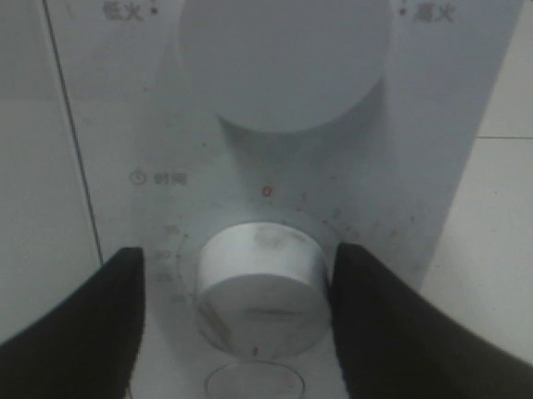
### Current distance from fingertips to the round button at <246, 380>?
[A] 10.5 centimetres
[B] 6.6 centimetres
B

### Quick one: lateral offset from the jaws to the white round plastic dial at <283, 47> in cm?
0.7 centimetres to the right

